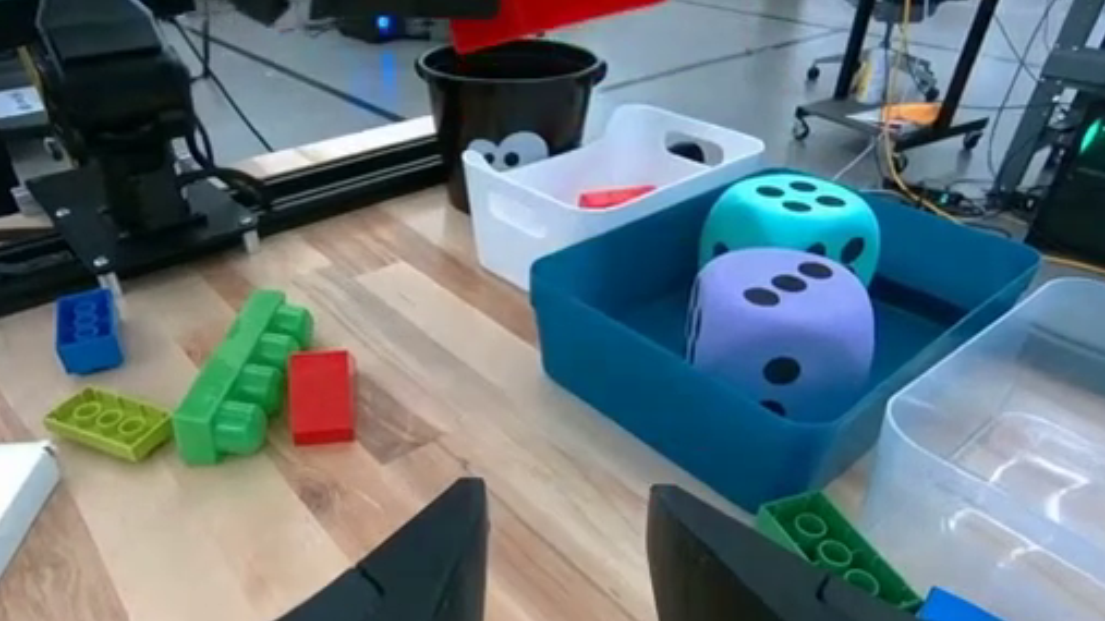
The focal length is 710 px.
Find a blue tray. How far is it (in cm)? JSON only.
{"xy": [611, 286], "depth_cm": 45.2}
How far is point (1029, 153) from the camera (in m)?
2.613
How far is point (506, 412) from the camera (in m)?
0.403
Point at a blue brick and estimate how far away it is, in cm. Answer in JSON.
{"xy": [88, 310], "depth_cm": 45.0}
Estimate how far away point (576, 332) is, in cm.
37.9
